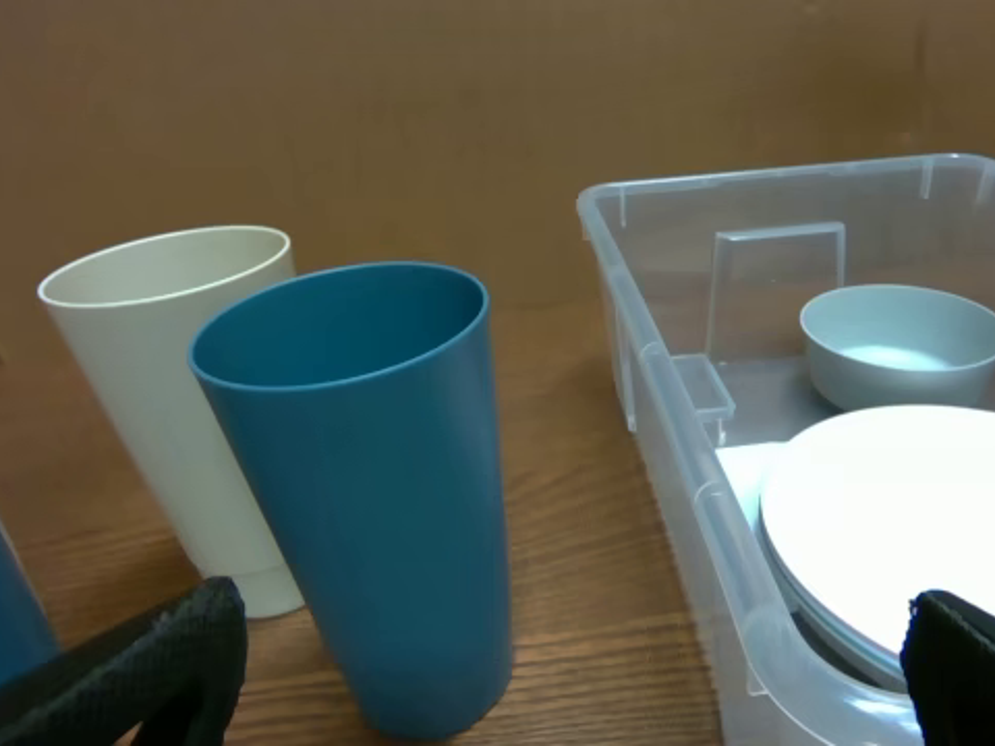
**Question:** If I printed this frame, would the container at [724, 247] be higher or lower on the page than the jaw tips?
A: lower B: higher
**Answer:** B

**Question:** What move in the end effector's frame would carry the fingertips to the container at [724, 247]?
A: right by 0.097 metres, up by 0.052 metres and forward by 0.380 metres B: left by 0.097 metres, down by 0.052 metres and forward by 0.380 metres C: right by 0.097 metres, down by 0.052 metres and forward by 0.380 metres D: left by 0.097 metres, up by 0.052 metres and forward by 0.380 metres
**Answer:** C

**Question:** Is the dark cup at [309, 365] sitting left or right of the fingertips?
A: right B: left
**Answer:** B

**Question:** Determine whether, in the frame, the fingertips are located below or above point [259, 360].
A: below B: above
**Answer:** A

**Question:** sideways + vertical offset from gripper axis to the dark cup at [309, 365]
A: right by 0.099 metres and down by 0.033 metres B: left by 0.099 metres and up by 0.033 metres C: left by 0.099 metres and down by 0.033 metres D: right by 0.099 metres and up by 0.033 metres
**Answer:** C

